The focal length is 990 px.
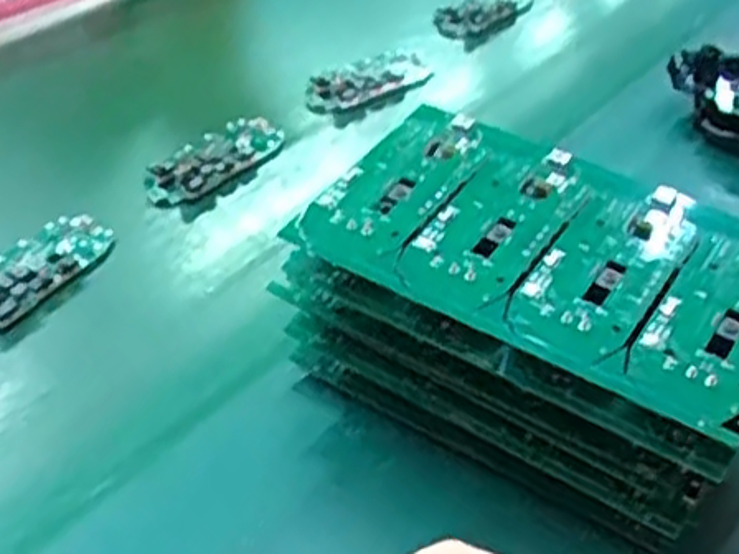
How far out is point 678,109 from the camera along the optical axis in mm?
627

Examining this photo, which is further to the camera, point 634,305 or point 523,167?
point 523,167

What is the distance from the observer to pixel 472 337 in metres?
0.367

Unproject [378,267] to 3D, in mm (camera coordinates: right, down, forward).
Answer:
(3, -3, 381)

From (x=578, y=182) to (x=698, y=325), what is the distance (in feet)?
0.276

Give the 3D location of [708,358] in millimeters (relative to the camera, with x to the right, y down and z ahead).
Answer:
(119, 29, 344)

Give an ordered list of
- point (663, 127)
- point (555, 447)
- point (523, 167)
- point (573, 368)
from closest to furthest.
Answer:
point (573, 368), point (555, 447), point (523, 167), point (663, 127)

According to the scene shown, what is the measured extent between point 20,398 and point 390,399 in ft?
0.578

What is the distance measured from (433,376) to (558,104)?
13.65 inches

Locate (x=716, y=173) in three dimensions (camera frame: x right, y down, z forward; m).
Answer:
(0.210, -0.062, 0.593)

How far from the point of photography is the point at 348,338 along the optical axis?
42.4cm

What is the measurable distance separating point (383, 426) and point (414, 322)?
78mm

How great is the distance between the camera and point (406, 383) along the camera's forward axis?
41.7cm

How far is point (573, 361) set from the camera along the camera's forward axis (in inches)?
13.72

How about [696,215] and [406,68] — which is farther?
[406,68]

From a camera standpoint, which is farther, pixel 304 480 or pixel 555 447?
pixel 304 480

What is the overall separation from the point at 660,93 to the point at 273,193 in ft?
0.850

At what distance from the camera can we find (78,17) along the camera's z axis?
78.8 cm

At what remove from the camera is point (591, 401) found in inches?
13.83

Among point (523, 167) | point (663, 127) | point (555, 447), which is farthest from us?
point (663, 127)

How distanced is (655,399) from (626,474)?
47mm

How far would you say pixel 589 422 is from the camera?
35.9 centimetres

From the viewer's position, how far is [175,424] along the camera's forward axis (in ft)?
1.476
